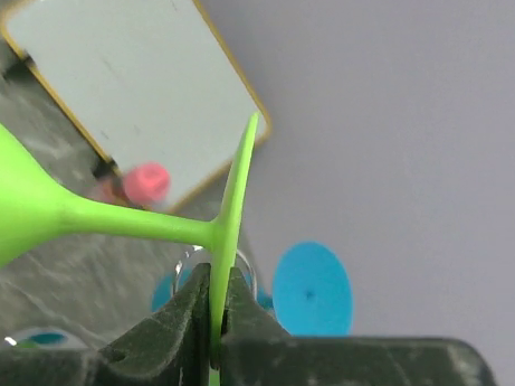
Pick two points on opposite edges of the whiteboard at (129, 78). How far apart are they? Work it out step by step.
True size ≈ 20.8 cm
Edges: (75, 122), (206, 17)
Apparent size = √((206 - 75)² + (122 - 17)²) = 168 px
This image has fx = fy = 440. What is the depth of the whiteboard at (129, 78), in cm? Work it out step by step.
Distance = focal length · true size / apparent size = 440 · 20.8 / 168 = 54.5 cm
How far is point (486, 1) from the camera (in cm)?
43.5
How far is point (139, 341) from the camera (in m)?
0.088
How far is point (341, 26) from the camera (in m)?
0.535
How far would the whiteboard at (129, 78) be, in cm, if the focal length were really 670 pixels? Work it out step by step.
Distance = focal length · true size / apparent size = 670 · 20.8 / 168 = 83.0 cm
